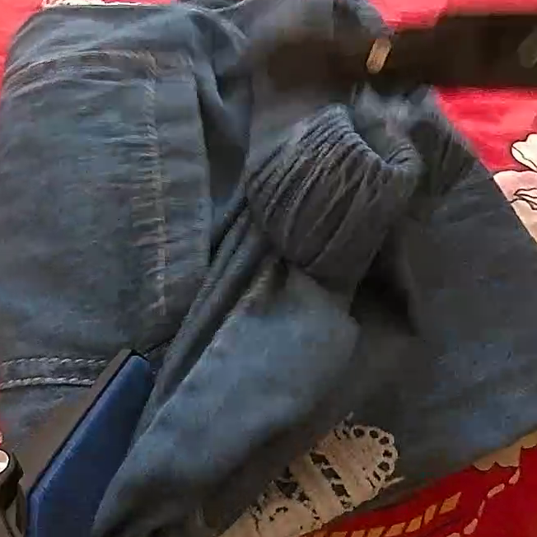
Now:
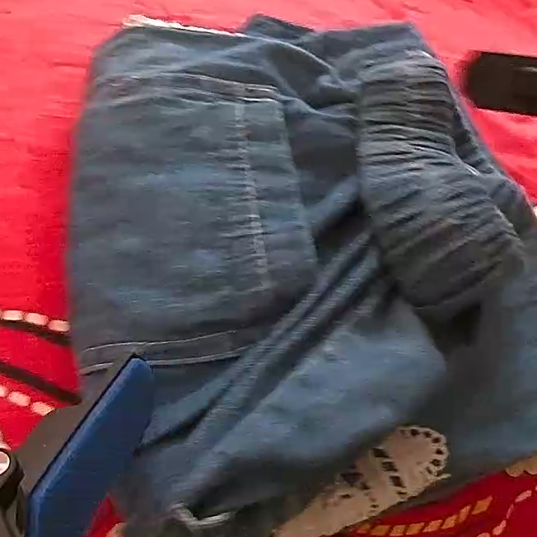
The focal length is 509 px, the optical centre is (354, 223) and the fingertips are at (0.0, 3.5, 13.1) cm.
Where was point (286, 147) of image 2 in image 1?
[197, 129]
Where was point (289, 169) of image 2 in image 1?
[200, 154]
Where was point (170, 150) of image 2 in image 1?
[77, 139]
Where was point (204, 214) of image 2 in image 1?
[109, 215]
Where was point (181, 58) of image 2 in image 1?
[93, 35]
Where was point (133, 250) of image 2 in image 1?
[37, 254]
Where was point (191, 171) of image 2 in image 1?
[98, 163]
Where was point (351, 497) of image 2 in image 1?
[288, 509]
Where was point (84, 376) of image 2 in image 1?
out of view
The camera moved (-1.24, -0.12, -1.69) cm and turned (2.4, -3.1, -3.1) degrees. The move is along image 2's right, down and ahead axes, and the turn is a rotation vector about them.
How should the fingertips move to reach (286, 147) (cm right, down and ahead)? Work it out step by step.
Same point in image 1: (197, 129)
Lens distortion: too large to triangulate
Depth by eye ≈ 15.8 cm
Right of the camera = (x − centre x) × depth / focal length = (286 − 354) × 15.8 / 509 = -2.1 cm
Down from the camera = (y − centre y) × depth / focal length = (147 − 223) × 15.8 / 509 = -2.4 cm
Offset = (right, down, depth) − fingertips = (-2.1, -2.4, 15.8) − (0.0, 3.5, 13.1) = (-2.1, -5.9, 2.7) cm
Would closing now pinch that exact spot? no
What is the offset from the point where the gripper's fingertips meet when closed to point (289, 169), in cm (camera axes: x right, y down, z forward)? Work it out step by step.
Same point in image 1: (200, 154)
Lens distortion: too large to triangulate
Depth by eye ≈ 15.3 cm
Right of the camera = (x − centre x) × depth / focal length = (289 − 354) × 15.3 / 509 = -2.0 cm
Down from the camera = (y − centre y) × depth / focal length = (169 − 223) × 15.3 / 509 = -1.6 cm
Offset = (right, down, depth) − fingertips = (-2.0, -1.6, 15.3) − (0.0, 3.5, 13.1) = (-2.0, -5.1, 2.2) cm
Would closing now pinch that exact spot? no
